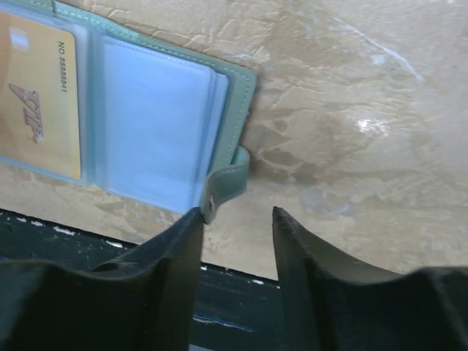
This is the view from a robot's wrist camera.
closest to end effector among the thin credit card at column 39, row 128 and the card holder at column 163, row 106 - the card holder
